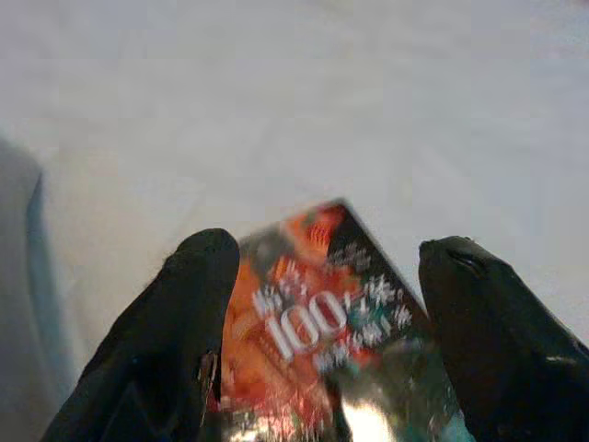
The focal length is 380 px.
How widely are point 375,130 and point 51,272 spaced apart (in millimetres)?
281

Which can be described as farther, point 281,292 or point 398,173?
point 398,173

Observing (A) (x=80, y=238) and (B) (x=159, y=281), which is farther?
(A) (x=80, y=238)

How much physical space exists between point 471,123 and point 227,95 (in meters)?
0.240

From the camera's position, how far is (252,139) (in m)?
0.328

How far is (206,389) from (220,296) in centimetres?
2.0

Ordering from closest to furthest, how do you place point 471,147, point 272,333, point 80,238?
point 272,333
point 80,238
point 471,147

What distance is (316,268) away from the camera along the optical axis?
0.239 m

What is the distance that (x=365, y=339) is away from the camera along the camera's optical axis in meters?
0.211

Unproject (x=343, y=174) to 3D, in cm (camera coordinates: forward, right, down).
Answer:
(31.2, 3.9, -3.9)

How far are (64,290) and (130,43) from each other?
0.950ft

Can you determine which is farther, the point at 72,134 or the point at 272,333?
the point at 72,134

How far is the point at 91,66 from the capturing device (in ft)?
1.221

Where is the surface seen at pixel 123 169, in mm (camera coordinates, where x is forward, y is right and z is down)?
(296, -137, -41)

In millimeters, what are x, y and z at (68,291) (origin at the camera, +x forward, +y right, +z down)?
(232, -142, 44)

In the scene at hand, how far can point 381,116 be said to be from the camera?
0.363 m

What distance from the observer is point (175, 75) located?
1.226 feet

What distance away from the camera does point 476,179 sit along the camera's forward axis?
1.062ft

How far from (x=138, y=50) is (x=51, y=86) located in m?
0.094

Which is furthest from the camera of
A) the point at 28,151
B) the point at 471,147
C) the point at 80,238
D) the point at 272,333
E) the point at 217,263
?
the point at 471,147

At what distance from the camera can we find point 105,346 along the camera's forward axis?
0.063 meters

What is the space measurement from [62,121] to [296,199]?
0.217 m

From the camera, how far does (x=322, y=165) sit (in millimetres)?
317
